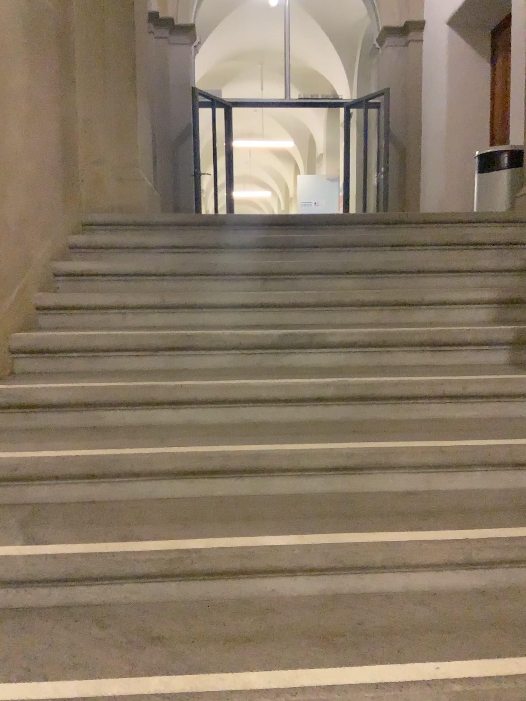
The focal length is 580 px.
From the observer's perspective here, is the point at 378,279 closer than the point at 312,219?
Yes

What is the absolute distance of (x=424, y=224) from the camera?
3430 mm

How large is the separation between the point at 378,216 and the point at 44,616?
2.81m

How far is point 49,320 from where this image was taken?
2.50m

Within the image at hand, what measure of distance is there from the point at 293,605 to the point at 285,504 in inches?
13.1

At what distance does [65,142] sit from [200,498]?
222 centimetres

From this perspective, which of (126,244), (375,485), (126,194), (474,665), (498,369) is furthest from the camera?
(126,194)

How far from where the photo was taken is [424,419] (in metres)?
2.02

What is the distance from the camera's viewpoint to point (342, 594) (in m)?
1.50

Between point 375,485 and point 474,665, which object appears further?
point 375,485

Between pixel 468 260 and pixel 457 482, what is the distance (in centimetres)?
161

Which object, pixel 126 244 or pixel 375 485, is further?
pixel 126 244

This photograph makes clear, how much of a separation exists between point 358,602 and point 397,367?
1041 mm

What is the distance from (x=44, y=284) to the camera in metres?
2.69

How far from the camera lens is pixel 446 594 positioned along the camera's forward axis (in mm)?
1502

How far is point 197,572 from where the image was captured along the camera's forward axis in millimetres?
1511

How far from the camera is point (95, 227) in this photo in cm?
330

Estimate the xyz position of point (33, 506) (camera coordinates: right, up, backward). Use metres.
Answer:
(-0.67, -0.48, -1.72)

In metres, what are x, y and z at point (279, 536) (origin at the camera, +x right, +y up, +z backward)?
(0.05, -0.51, -1.52)

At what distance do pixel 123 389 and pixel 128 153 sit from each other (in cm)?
219

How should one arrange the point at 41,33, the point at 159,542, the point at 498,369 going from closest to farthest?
the point at 159,542
the point at 498,369
the point at 41,33

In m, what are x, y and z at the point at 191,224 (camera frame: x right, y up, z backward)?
(-0.41, 0.69, -3.40)

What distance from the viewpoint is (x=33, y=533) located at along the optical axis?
1.58 meters
